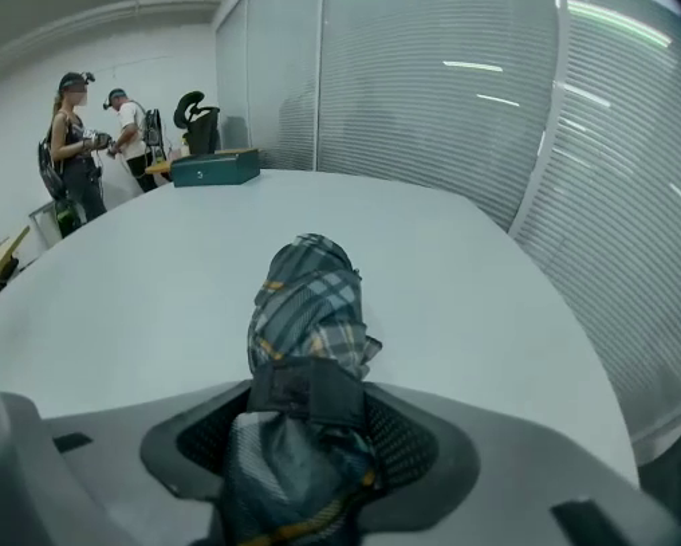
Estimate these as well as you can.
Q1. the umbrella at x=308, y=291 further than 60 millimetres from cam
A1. Yep.

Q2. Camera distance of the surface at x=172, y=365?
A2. The surface at x=172, y=365 appears at a camera distance of 11 centimetres.

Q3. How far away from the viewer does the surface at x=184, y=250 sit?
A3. The surface at x=184, y=250 has a depth from the camera of 22 centimetres.

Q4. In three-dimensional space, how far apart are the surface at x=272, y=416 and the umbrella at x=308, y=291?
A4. Taking depth into account, the surface at x=272, y=416 and the umbrella at x=308, y=291 are 6 centimetres apart.

